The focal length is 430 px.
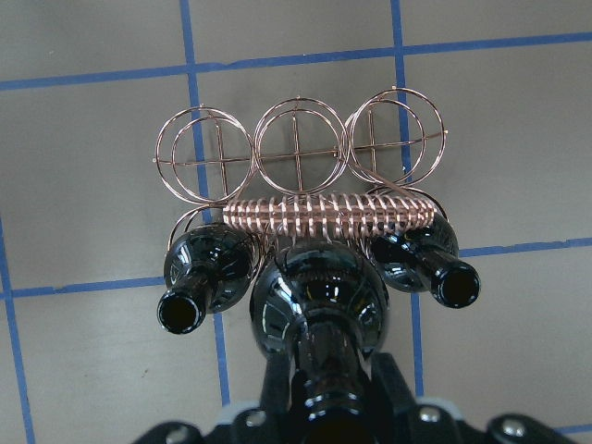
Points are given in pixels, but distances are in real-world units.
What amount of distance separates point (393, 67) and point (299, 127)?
129 millimetres

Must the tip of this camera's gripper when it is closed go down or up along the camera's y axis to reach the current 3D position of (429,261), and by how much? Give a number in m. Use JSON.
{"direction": "up", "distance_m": 0.032}

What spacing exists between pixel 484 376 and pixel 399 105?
351 mm

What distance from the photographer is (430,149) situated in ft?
1.65

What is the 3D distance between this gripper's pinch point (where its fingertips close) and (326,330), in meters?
0.02

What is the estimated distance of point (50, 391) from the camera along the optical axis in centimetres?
52.0

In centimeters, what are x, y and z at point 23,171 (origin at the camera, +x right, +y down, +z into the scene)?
(-32.2, -5.5, 49.4)

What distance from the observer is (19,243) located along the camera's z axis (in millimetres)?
502

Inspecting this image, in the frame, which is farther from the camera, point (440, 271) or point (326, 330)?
point (440, 271)

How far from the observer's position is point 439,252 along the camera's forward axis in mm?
291

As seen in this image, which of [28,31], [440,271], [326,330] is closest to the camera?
[326,330]

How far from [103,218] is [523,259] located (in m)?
0.51

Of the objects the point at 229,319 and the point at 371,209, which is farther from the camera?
the point at 229,319

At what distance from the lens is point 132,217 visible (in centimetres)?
50.3

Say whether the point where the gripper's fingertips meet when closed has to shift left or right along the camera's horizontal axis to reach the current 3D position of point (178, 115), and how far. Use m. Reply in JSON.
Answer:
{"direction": "left", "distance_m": 0.121}

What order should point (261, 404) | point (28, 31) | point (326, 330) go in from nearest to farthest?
point (261, 404) < point (326, 330) < point (28, 31)

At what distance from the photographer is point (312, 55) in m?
0.49

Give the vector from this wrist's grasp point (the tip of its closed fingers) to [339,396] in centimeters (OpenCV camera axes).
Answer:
(0.0, -0.8, -3.5)

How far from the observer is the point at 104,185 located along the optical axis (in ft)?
1.63

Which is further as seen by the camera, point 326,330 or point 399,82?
point 399,82

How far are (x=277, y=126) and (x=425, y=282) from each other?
0.28 metres

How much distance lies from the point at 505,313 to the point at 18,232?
1.945ft

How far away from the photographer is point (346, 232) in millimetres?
187

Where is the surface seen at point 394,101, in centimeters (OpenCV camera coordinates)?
(9.8, -12.5, 45.3)

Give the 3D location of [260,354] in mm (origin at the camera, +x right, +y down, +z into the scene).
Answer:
(-50, 166, 524)

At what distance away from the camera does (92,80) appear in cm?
48.6
